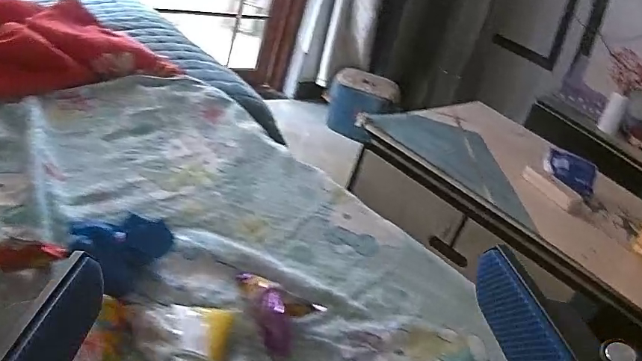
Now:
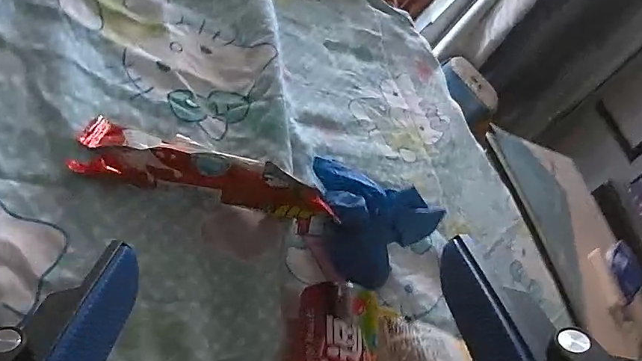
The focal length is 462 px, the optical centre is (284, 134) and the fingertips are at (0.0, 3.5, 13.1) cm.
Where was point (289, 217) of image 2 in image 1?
[40, 266]
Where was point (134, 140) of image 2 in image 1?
out of view
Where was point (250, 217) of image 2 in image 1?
[26, 276]
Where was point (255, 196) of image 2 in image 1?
[16, 261]
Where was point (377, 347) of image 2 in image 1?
[118, 329]
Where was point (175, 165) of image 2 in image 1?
out of view
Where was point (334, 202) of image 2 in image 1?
[60, 247]
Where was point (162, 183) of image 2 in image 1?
out of view
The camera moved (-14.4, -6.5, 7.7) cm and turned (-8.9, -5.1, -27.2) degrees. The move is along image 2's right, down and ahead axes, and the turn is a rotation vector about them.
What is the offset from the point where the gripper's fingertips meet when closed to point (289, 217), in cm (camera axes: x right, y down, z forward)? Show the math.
Same point in image 1: (40, 266)
Lens distortion: too large to triangulate
Estimated depth ~ 19.4 cm
Right of the camera = (x - centre x) * depth / focal length = (289 - 284) * 19.4 / 462 = 0.2 cm
Down from the camera = (y - centre y) * depth / focal length = (217 - 134) * 19.4 / 462 = 3.5 cm
From the fingertips = (right, down, depth) - fingertips = (0.2, 3.5, 19.4) - (0.0, 3.5, 13.1) = (0.2, 0.0, 6.3) cm
Is that point where the fingertips would close? no
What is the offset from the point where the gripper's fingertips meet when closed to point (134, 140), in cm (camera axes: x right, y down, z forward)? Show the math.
Same point in image 1: out of view, so can't triangulate
Estimated depth ~ 18.2 cm
Right of the camera ~ -6.1 cm
Down from the camera ~ 0.3 cm
From the fingertips = (right, down, depth) - fingertips = (-6.1, 0.3, 18.2) - (0.0, 3.5, 13.1) = (-6.1, -3.2, 5.1) cm
Is that point where the fingertips would close? no
